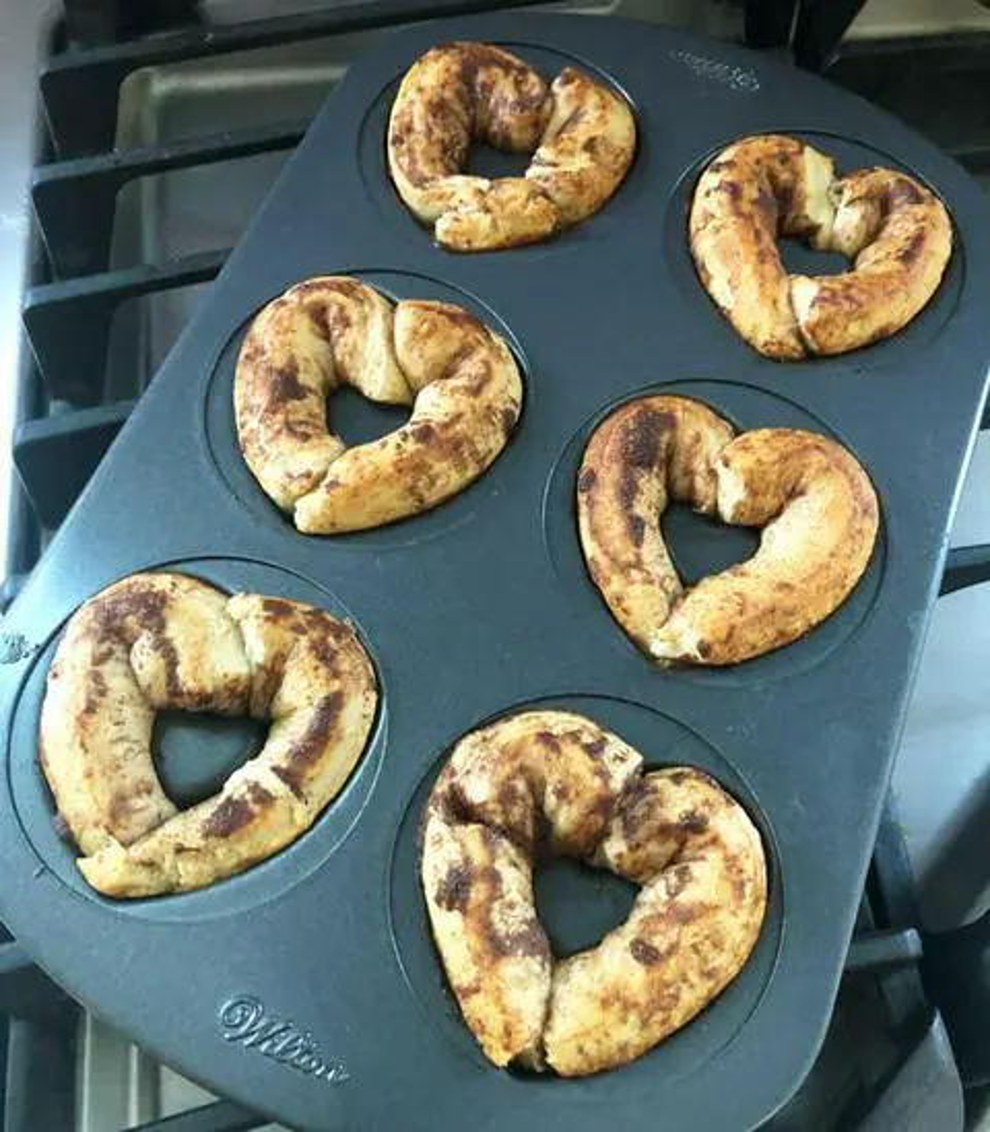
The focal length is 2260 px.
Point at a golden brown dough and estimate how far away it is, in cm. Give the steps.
Location: (613, 831)
Opposite edges: (481, 733), (671, 1029)
Apparent size = sqrt((671 - 481)^2 + (1029 - 733)^2) = 352 px
True size ≈ 8.5 cm
Depth = focal length * true size / apparent size = 2260 * 8.5 / 352 = 54.6 cm
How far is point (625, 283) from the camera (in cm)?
65.3
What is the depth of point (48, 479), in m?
0.652
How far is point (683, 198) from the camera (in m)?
0.672
